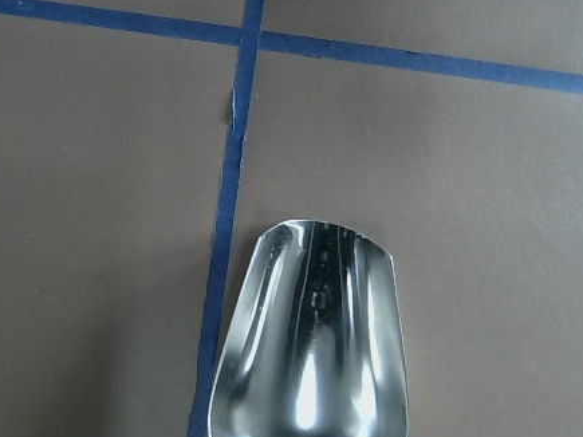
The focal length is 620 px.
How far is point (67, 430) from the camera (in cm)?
33.5
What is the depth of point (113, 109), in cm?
33.1
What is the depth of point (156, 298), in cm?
33.4
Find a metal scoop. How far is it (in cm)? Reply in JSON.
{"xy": [312, 369], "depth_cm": 31.5}
